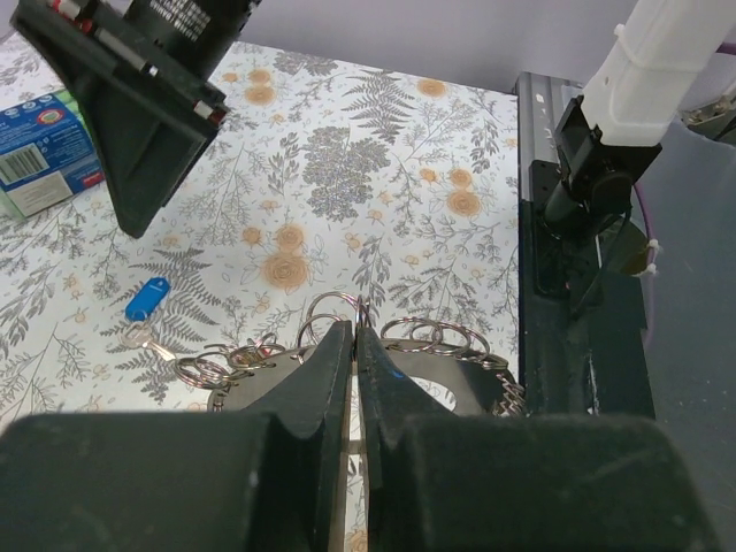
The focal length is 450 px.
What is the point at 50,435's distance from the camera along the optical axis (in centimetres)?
3.2

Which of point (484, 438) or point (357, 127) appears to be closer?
point (484, 438)

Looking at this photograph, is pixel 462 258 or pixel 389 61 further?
pixel 389 61

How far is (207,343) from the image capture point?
40.0cm

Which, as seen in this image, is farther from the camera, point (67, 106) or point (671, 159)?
point (671, 159)

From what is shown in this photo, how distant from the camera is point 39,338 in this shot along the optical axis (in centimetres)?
38.7

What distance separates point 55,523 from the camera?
2.9 centimetres

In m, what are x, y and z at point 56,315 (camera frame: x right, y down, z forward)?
(-0.271, 0.032, 0.400)

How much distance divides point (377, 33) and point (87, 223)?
46.8cm

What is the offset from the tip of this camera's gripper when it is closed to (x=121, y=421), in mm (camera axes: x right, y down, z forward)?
(-16, -7, -116)

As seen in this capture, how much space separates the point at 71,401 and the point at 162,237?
6.85 inches

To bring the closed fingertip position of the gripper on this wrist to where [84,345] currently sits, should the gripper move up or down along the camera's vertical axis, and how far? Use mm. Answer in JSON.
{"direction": "down", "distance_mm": 39}

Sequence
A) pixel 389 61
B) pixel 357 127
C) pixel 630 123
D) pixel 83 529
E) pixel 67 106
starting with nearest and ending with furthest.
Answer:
pixel 83 529 < pixel 630 123 < pixel 67 106 < pixel 357 127 < pixel 389 61

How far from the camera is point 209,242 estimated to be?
1.503ft

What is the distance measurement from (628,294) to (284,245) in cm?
36.4

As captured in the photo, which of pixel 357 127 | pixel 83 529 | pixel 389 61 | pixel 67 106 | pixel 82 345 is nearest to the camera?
pixel 83 529

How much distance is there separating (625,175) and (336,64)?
16.84 inches

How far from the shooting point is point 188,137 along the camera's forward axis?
0.810ft

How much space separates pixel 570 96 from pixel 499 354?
45.2 centimetres

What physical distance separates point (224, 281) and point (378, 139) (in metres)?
0.269

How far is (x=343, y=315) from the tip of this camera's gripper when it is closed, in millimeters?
279

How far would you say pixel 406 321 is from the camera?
1.395ft

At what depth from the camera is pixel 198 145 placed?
24.9 centimetres

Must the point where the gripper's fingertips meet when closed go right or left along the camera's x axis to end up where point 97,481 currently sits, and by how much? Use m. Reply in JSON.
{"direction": "left", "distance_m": 0.016}

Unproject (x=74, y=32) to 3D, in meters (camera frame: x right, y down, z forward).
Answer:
(-0.140, -0.122, 0.220)

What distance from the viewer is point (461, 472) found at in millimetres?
31

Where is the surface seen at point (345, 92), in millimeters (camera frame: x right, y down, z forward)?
(-18, -256, 613)
